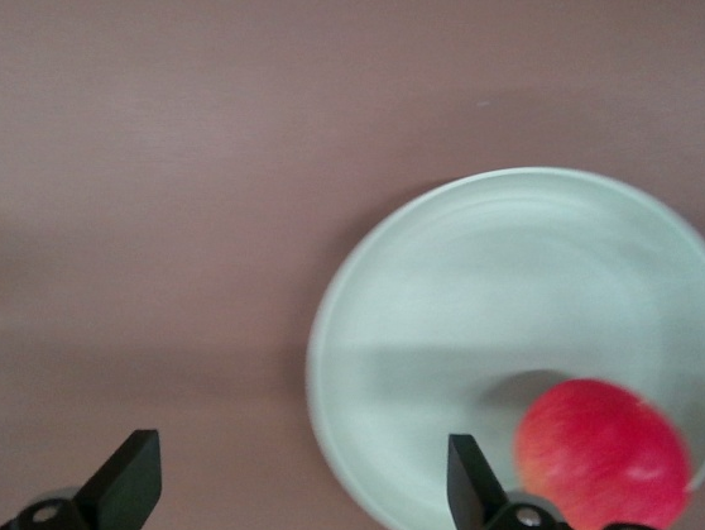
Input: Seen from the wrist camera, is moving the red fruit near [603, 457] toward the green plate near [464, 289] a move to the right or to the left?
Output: Left
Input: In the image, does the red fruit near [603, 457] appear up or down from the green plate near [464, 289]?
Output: Down
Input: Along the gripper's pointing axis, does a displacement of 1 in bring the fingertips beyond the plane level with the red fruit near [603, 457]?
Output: No
